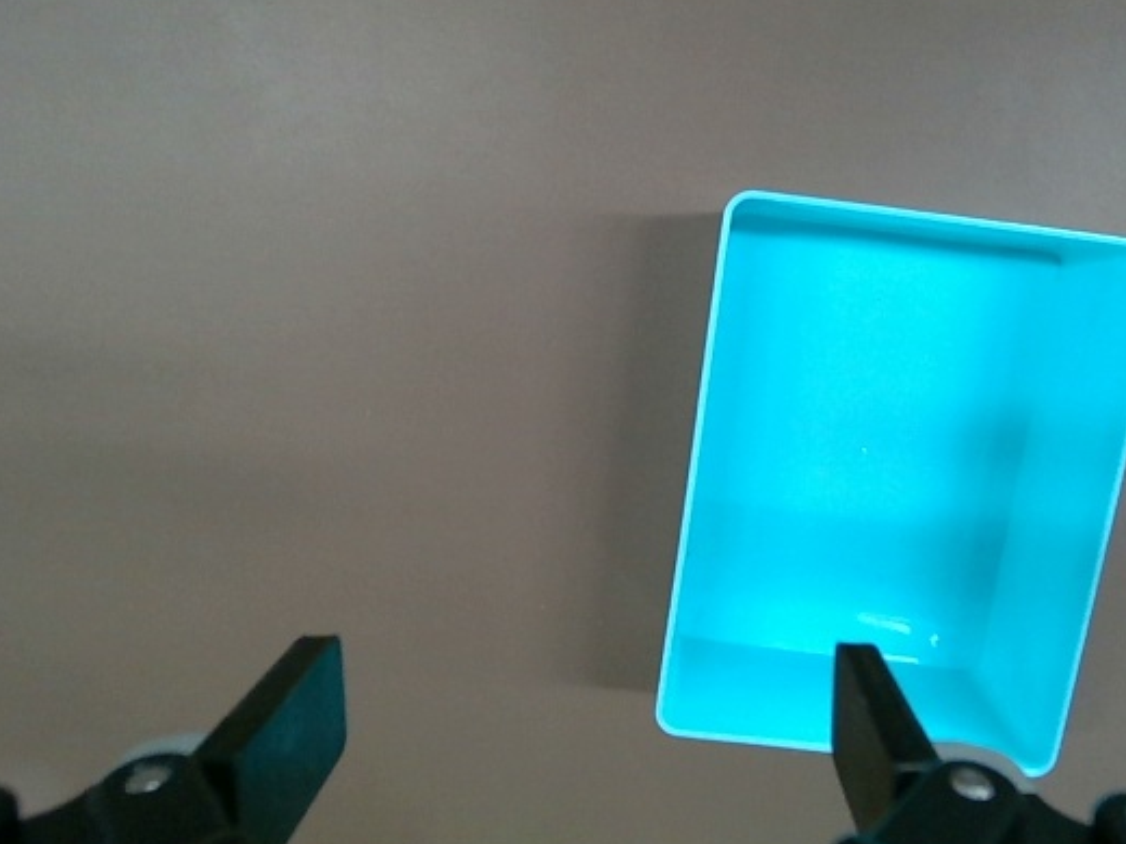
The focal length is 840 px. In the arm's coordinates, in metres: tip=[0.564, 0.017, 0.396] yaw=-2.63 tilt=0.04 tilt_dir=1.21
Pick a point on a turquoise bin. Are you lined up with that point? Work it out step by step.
Turquoise bin: pixel (921, 386)
Spot straight below the gripper: (646, 360)
Error right in the picture ≈ 0.184 m
Error up in the picture ≈ -0.019 m
Picture right, in the arm's axes = (cos(yaw), sin(yaw)) = (cos(-2.63), sin(-2.63)) = (-0.872, -0.490)
Picture up, in the arm's axes = (-sin(yaw), cos(yaw)) = (0.490, -0.872)
Move = error right · picture right + error up · picture up = 0.184 · (-0.872, -0.490) + (-0.019) · (0.490, -0.872) = (-0.170, -0.074) m
New position = tip + move = (0.564, 0.017) + (-0.170, -0.074) = (0.394, -0.057) m
Length of the move = √((-0.170)² + (-0.074)²) = 0.185 m
Lined up (within 0.02 m)? 0.185 ≥ 0.02, so no
